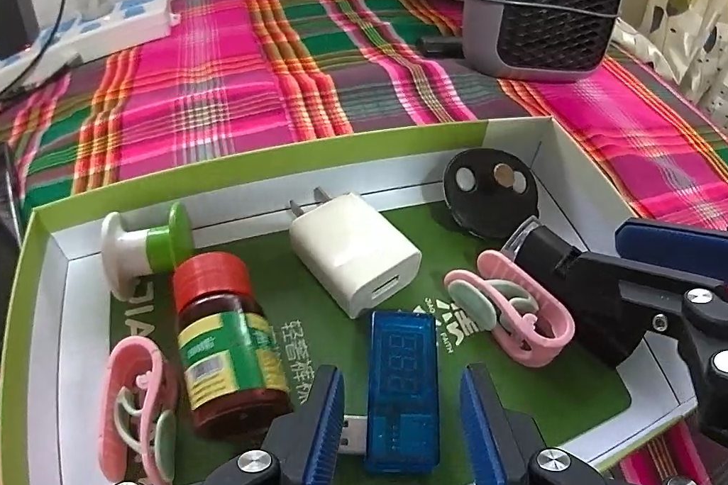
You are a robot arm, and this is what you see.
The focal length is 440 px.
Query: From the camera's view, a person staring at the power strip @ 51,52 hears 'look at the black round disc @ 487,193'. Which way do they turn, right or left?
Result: right
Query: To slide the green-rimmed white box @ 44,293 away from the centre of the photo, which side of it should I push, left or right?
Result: right
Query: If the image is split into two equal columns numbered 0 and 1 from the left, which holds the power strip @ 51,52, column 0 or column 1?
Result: column 0
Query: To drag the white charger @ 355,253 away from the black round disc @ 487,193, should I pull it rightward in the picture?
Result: no
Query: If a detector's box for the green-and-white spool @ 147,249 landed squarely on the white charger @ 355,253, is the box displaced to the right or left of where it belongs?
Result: right
